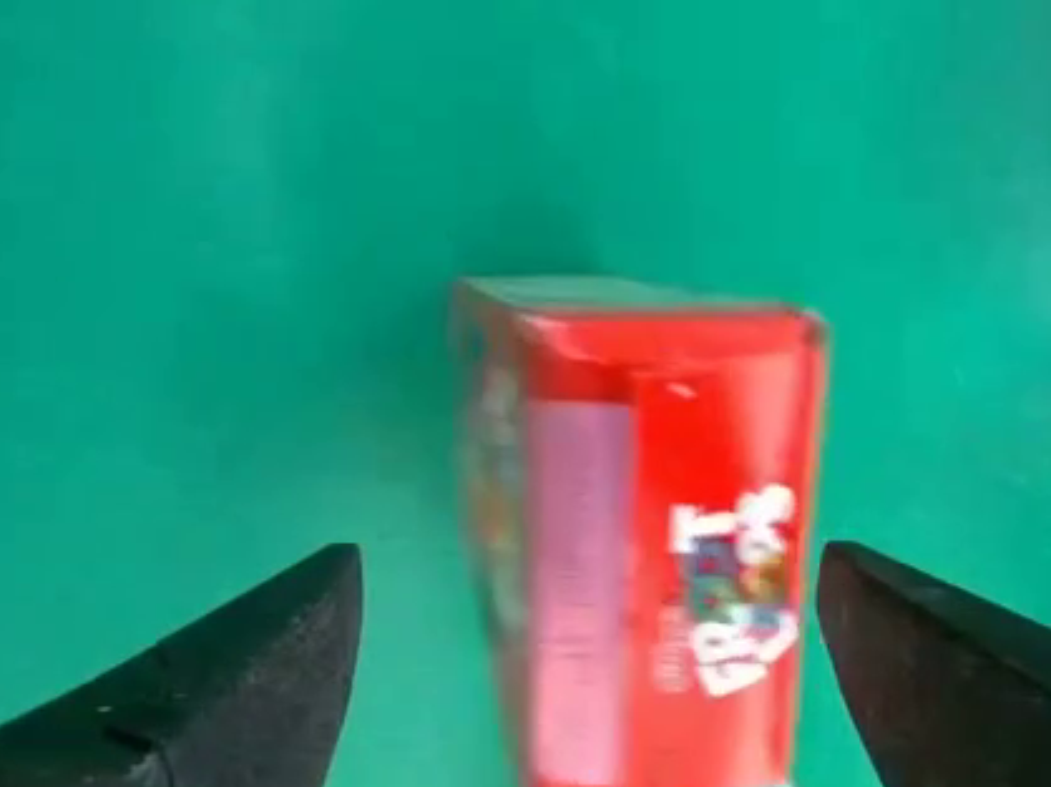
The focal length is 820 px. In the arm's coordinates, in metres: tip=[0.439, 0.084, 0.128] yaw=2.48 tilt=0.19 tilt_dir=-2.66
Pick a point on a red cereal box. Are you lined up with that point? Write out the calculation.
Red cereal box: pixel (642, 385)
Going straight down, the gripper lands at: (613, 589)
Gap right in the picture ≈ 0.003 m
Gap up in the picture ≈ 0.027 m
Picture right, in the arm's axes = (cos(yaw), sin(yaw)) = (cos(2.48), sin(2.48)) = (-0.789, 0.614)
Picture up, in the arm's axes = (-sin(yaw), cos(yaw)) = (-0.614, -0.789)
Move = gap right × picture right + gap up × picture up = 0.003 × (-0.789, 0.614) + 0.027 × (-0.614, -0.789) = (-0.019, -0.019) m
Target = tip + move = (0.439, 0.084) + (-0.019, -0.019) = (0.420, 0.065) m
Length of the move = √((-0.019)² + (-0.019)²) = 0.027 m
Lined up (within 0.02 m)? 0.027 ≥ 0.02, so no
